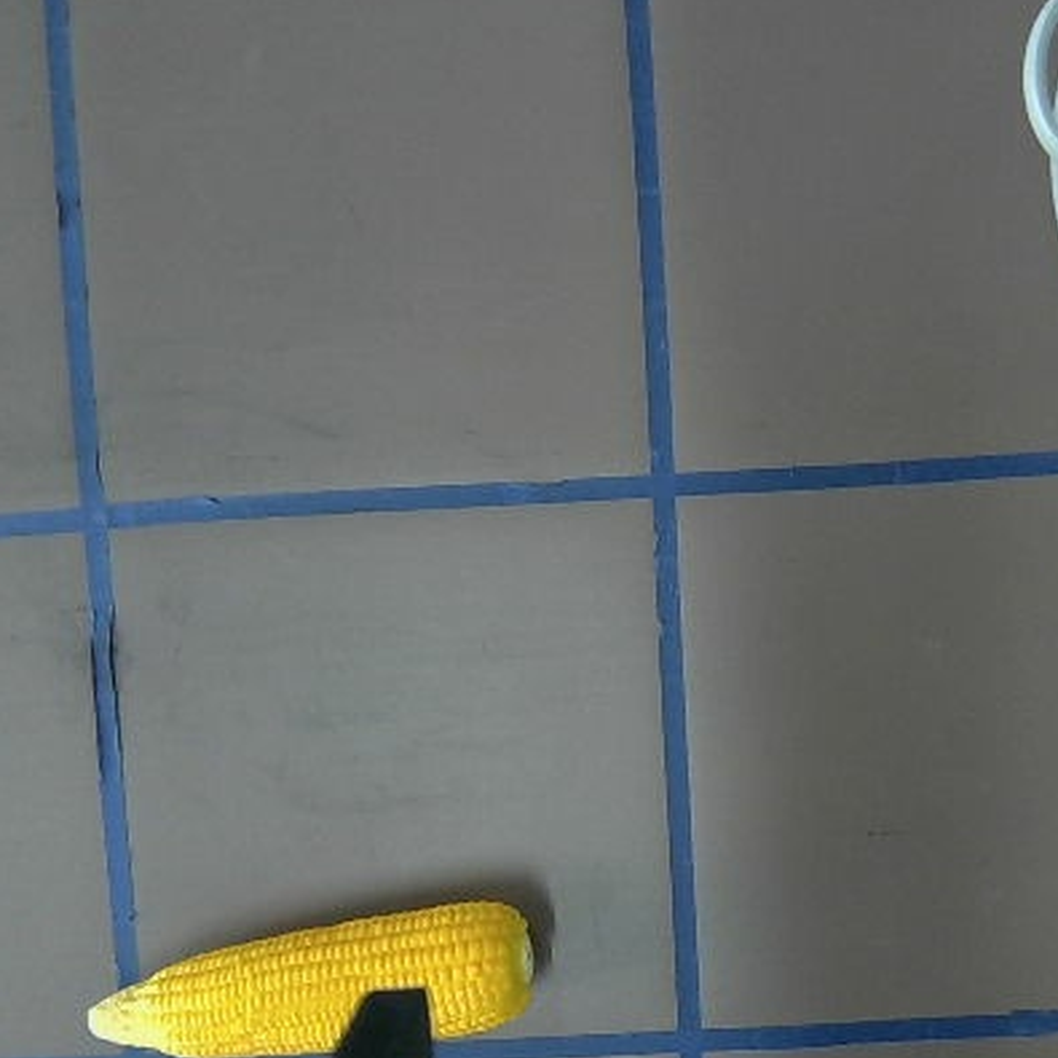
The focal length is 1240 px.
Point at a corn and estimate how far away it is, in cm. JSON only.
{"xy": [282, 992], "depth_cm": 48.7}
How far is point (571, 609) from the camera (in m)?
0.520
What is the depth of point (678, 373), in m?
0.514
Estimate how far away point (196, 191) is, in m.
0.513
